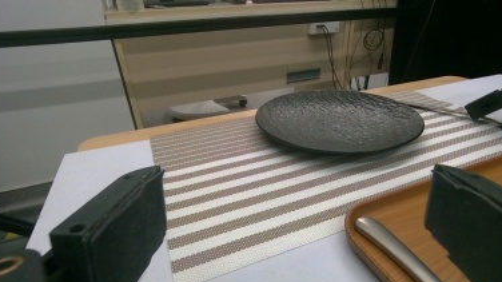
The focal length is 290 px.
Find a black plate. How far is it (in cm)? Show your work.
Pixel: (337, 122)
Endpoints: (257, 122), (423, 122)
Size in the image = 423 - 257 = 166 px
True size ≈ 19.9 cm
Distance = focal length * true size / size in the image = 290 * 19.9 / 166 = 34.8 cm
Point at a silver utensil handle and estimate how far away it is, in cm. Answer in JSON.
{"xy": [371, 230], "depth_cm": 20.9}
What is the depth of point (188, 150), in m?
0.35
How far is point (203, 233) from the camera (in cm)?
22.4
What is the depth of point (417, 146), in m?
0.34
